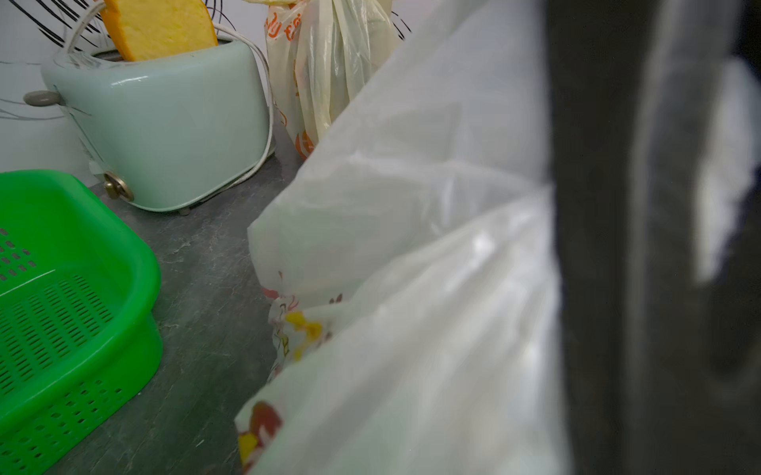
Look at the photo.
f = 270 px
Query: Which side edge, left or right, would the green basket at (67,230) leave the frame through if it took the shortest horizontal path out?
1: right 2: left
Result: 2
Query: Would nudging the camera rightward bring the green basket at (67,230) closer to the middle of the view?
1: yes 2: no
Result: 2
